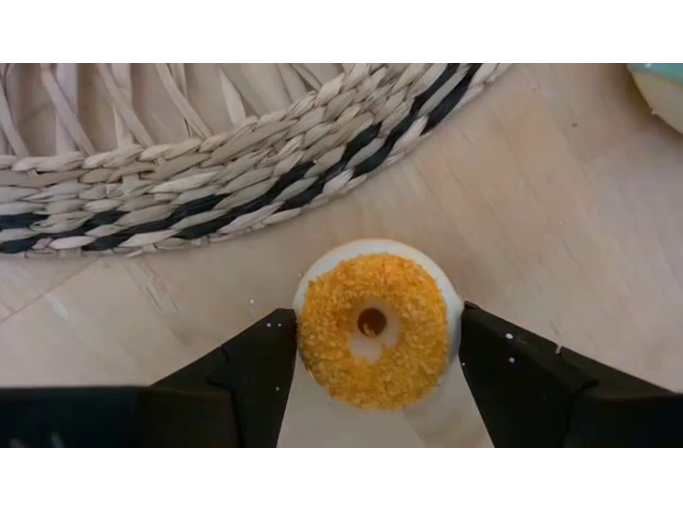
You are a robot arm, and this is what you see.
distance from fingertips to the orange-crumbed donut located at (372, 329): 0.012 m
